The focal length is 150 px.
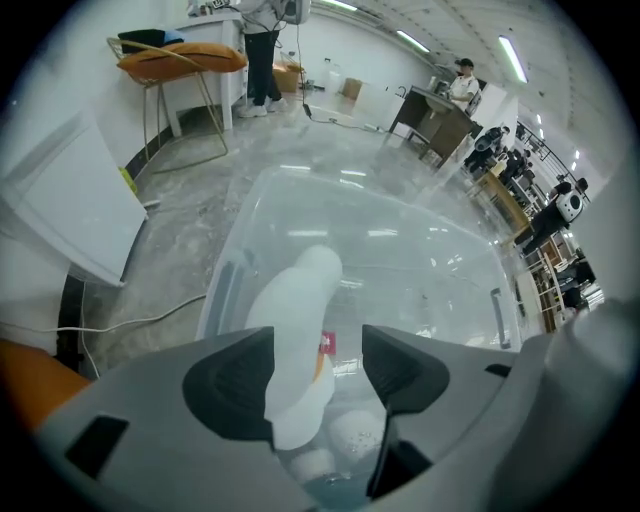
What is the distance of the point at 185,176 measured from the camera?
0.563 meters

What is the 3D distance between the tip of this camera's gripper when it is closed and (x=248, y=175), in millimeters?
755

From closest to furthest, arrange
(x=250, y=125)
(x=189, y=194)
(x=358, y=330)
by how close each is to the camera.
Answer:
(x=358, y=330)
(x=189, y=194)
(x=250, y=125)

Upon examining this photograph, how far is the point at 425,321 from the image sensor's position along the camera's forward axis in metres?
0.482

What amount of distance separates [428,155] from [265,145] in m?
2.487

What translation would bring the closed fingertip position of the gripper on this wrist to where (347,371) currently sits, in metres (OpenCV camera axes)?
(0.077, 0.287, 0.255)

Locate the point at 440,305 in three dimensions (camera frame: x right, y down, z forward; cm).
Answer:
(52.8, 22.8, 53.0)

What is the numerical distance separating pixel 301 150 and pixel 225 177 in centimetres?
51.1

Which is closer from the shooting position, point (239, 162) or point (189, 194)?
point (189, 194)

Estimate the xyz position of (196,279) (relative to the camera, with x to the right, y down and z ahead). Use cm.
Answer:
(-36.4, 8.1, 38.2)

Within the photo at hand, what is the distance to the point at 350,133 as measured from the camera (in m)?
1.285

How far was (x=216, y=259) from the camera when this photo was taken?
0.427 meters

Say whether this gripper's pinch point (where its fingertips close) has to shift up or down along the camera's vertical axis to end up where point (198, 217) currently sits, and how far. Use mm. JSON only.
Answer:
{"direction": "up", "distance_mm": 186}

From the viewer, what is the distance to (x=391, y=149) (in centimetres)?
135.2

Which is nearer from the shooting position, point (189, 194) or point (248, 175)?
point (189, 194)

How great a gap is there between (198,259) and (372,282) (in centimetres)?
58.6

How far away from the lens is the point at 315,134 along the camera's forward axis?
1.055 metres

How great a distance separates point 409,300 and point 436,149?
82.17 inches

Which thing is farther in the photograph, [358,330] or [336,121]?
[336,121]

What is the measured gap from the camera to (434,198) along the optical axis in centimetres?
102.1

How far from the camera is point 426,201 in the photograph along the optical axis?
942mm

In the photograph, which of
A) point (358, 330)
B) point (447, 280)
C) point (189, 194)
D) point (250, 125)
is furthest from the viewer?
point (250, 125)

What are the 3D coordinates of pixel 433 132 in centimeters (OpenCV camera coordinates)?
(142.6, -148.6, 130.0)

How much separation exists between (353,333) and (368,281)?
183 millimetres

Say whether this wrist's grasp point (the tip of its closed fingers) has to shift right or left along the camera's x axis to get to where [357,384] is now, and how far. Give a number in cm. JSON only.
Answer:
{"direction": "right", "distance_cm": 10.6}

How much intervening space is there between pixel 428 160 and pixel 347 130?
1.291 meters

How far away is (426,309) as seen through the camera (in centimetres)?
50.8
